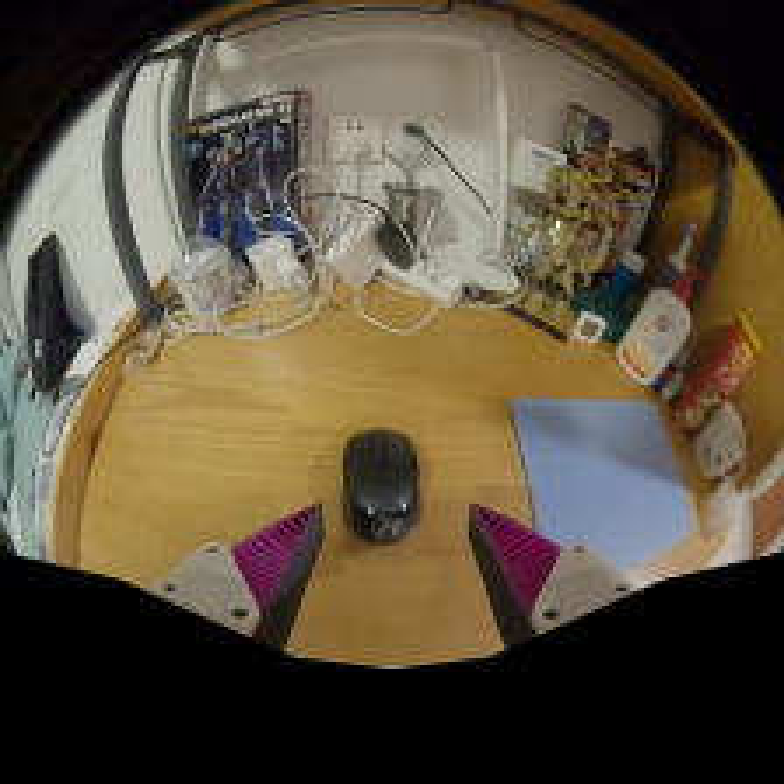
> open gripper how much for the black mouse? Answer in centimeters.
about 5.4 centimeters
